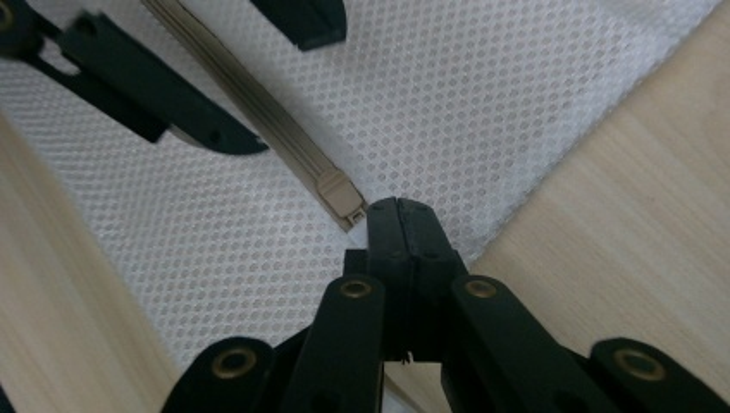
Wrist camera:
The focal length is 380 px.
Q1. How far away from the viewer does the slider @ [340, 197] sit (cm)? A rough figure will do. Return JSON.
A1. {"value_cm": 13}

Q2. Does the surface at [661, 30] lie beyond 30 centimeters of the camera? Return JSON.
A2. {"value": false}

Q3. What's the extra depth of the surface at [18, 271] beyond the surface at [605, 295] (cm)? A rough figure will do. Return JSON.
A3. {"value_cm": 3}

Q4. How far is the surface at [90, 217] from where the picture was taken (cm)? A rough figure will do. Return JSON.
A4. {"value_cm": 15}

Q5. Could you tell me how far apart the slider @ [340, 197] and the surface at [90, 217] really are (cm)? A rough figure will do. Return JSON.
A5. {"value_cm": 10}

Q6. How far does the surface at [159, 314] lie from the point of view of this shot (cm)? A rough figure will do. Return JSON.
A6. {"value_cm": 14}

